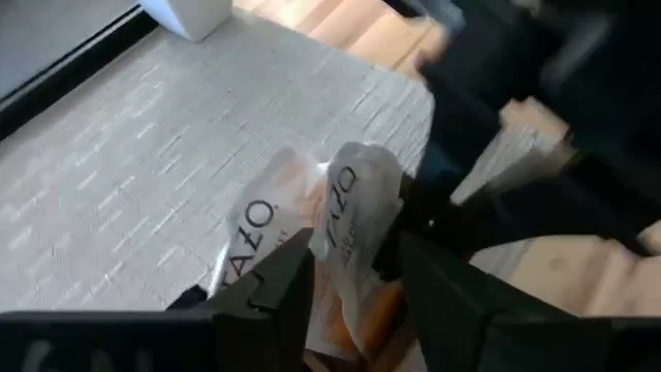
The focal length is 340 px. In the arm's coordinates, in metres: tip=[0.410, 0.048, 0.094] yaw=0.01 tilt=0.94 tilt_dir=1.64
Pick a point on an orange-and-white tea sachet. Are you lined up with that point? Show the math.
Orange-and-white tea sachet: at (355, 212)
Where the gripper would land if lowered vertically: (365, 281)
Gap right in the picture ~ -0.002 m
Gap up in the picture ~ 0.021 m
Picture right, in the arm's axes = (cos(yaw), sin(yaw)) = (cos(0.01), sin(0.01)) = (1.000, 0.010)
Picture up, in the arm's axes = (-sin(yaw), cos(yaw)) = (-0.010, 1.000)
Move = gap right * picture right + gap up * picture up = -0.002 * (1.000, 0.010) + 0.021 * (-0.010, 1.000) = (-0.002, 0.021) m
New position = tip + move = (0.410, 0.048) + (-0.002, 0.021) = (0.408, 0.069) m
Distance to move = sqrt((-0.002)**2 + 0.021**2) = 0.021 m
Lined up (within 0.02 m)? 0.021 >= 0.02, so no
